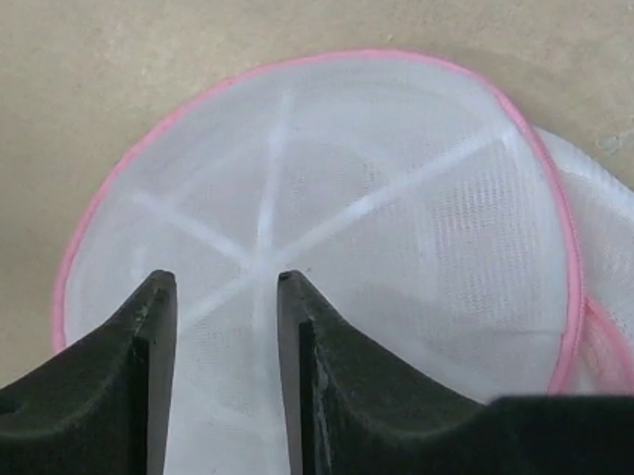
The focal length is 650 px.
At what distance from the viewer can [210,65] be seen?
0.768ft

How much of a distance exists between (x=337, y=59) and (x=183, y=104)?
6.6 centimetres

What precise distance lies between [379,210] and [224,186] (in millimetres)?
46

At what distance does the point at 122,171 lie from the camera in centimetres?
20.4

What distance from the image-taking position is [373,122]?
0.602ft

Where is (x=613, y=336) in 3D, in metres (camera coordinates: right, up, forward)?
(0.072, -0.024, 0.171)

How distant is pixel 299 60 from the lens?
0.211 metres

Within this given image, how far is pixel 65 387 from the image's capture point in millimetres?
79

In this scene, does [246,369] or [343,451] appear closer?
[343,451]

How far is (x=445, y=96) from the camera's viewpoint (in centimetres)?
18.4

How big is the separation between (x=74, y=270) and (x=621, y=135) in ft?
0.581

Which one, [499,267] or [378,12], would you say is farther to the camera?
[378,12]

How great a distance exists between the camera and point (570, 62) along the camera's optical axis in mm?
211

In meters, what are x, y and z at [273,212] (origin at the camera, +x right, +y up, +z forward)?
(-0.013, 0.007, 0.183)

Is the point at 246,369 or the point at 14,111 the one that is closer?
the point at 246,369

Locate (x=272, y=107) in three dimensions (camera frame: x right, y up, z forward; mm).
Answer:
(-14, 39, 193)

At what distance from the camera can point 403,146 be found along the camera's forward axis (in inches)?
7.06

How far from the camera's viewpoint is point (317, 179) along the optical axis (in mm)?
182

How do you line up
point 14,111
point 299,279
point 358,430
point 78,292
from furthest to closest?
point 14,111 > point 78,292 > point 299,279 > point 358,430

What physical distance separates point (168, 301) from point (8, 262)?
0.548 ft

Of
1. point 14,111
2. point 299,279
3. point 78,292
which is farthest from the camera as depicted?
point 14,111

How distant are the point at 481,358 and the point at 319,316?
0.236 feet

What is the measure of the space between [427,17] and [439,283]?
97 millimetres
